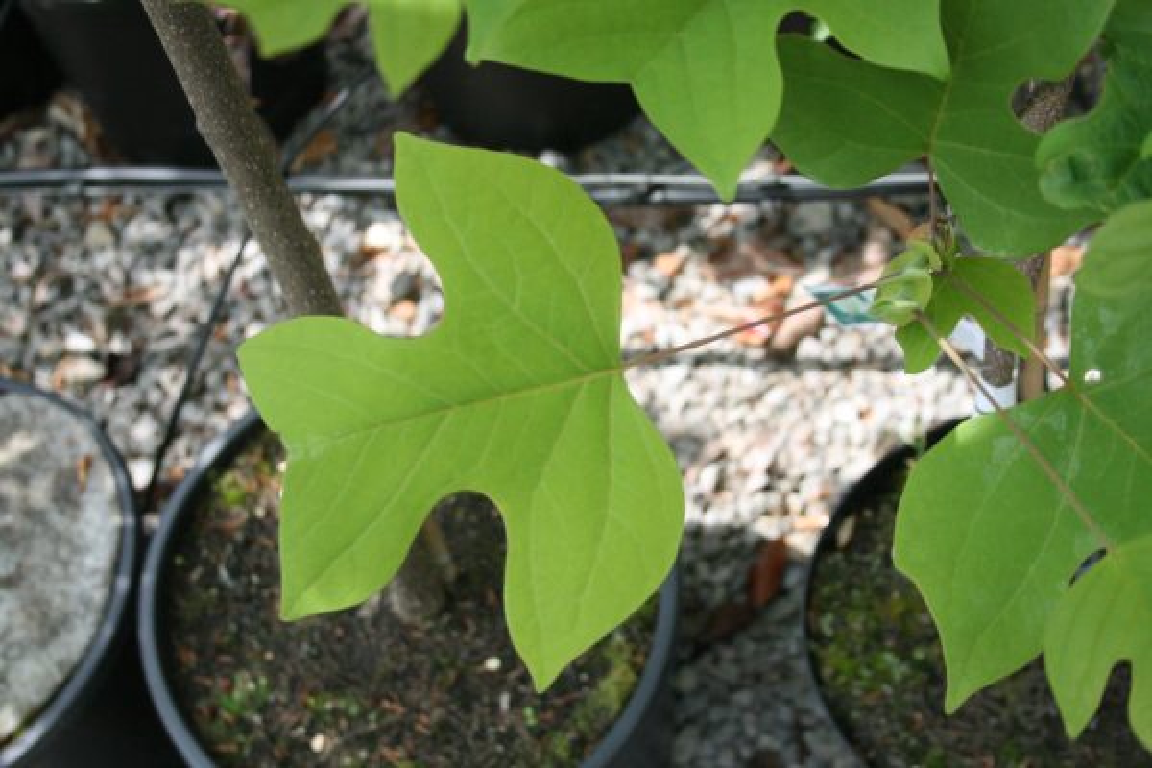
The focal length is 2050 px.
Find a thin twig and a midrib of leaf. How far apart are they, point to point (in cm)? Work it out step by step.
Thin twig: pixel (749, 325), depth ≈ 56.7 cm
Midrib of leaf: pixel (473, 404), depth ≈ 56.3 cm
Gap across the image ≈ 7.9 cm
Depth gap = 56.7 − 56.3 = 0.4 cm
Distance = √(gap across the image² + depth gap²) = √(7.9² + 0.4²) = 7.9 cm
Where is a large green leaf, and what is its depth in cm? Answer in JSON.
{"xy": [479, 413], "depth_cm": 56.3}
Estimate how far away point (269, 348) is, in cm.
55.4
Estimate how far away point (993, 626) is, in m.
0.551
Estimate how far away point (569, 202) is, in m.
0.533
